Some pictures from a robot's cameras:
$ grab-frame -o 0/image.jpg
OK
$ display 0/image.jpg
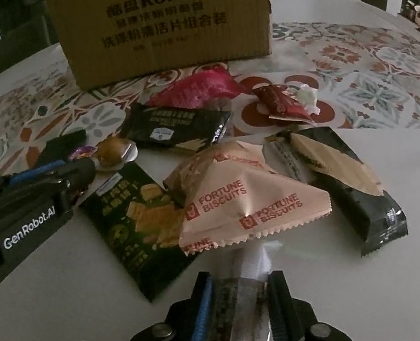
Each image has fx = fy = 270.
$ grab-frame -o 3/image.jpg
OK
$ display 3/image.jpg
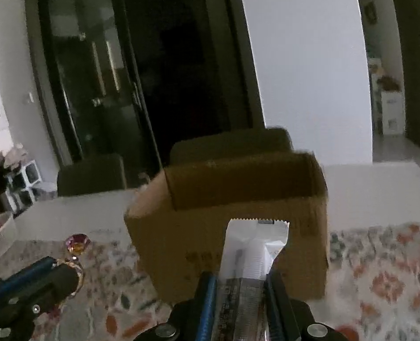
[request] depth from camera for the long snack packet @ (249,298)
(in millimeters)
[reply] 101 millimeters
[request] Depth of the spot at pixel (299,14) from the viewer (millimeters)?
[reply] 1172 millimeters
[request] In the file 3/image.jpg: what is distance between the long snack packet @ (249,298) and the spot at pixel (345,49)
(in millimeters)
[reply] 1447 millimeters
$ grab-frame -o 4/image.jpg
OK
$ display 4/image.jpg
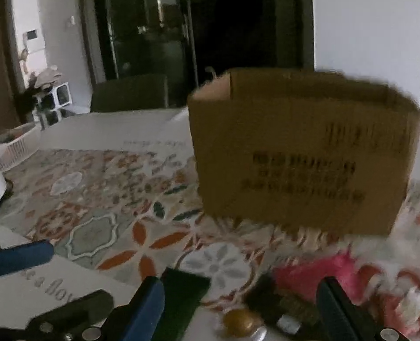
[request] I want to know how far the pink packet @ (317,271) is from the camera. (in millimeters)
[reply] 213 millimeters
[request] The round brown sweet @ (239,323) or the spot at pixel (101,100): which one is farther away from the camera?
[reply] the spot at pixel (101,100)
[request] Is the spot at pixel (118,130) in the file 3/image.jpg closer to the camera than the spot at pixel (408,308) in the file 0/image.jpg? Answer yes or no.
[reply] no
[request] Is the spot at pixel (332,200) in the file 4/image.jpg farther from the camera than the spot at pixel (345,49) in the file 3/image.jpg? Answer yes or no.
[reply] no
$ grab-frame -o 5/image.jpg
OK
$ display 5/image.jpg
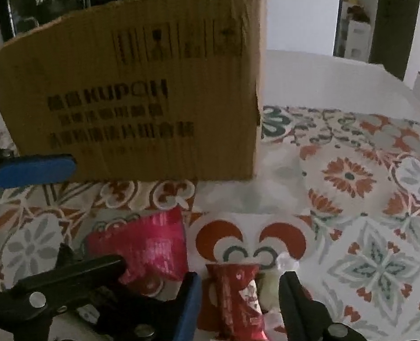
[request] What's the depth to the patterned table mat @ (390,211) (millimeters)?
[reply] 188 millimeters
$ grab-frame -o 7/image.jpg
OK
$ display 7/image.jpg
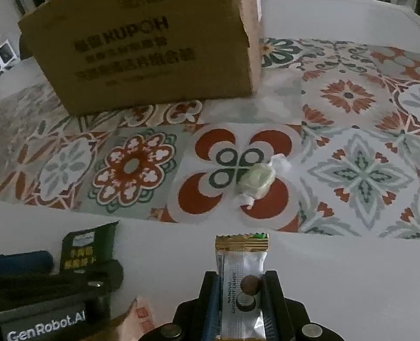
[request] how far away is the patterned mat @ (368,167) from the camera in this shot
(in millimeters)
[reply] 172 millimeters
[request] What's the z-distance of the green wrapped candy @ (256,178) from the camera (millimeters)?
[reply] 173 millimeters
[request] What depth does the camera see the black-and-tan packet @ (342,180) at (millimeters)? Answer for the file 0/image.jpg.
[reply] 133 millimeters
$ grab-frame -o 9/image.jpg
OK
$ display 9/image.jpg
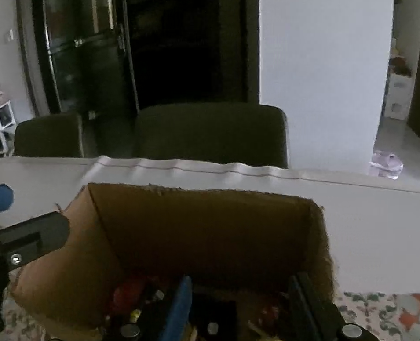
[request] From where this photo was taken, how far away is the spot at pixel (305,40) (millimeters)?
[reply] 1057 millimeters
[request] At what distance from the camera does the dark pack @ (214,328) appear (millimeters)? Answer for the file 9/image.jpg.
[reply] 244 millimeters
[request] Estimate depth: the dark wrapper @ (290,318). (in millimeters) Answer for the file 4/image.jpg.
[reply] 185 millimeters
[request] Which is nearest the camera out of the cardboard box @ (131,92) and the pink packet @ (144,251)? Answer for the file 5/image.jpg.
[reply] the pink packet
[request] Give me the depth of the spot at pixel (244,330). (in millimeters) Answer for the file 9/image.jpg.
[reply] 249 millimeters
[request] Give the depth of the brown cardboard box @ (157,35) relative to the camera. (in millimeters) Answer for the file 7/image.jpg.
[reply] 210 millimeters
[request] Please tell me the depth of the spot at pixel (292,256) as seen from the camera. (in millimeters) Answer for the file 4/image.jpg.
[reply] 262 millimeters
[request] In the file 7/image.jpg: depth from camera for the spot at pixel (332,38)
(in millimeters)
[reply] 316 millimeters
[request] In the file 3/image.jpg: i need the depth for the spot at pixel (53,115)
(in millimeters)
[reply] 1829 millimeters
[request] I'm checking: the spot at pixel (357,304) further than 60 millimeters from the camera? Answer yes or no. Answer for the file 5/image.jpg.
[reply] yes
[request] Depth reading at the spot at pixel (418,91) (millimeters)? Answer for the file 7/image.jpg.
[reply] 216 millimeters
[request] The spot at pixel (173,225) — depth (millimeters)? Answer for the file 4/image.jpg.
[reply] 334 millimeters
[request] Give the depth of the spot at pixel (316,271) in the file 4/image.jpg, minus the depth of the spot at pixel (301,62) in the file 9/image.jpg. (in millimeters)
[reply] -900 millimeters
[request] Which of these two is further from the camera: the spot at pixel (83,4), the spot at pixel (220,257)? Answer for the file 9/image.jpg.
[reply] the spot at pixel (83,4)
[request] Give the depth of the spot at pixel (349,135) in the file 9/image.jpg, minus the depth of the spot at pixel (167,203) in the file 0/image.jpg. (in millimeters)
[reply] 1074 millimeters
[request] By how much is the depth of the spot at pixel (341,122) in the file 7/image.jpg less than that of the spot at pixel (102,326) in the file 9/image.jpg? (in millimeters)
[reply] 54 millimeters
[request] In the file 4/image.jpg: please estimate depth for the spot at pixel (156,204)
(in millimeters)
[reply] 381 millimeters
